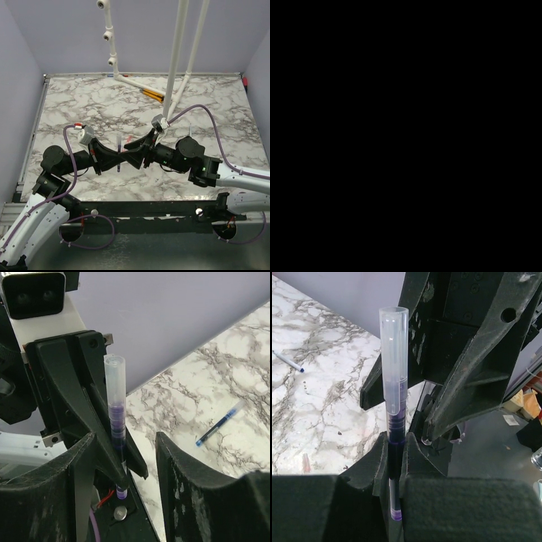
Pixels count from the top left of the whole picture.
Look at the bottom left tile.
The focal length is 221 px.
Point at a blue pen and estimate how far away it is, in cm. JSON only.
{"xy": [220, 425], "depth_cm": 47.3}
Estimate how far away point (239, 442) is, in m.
0.43
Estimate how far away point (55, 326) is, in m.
0.18
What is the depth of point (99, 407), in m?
0.17
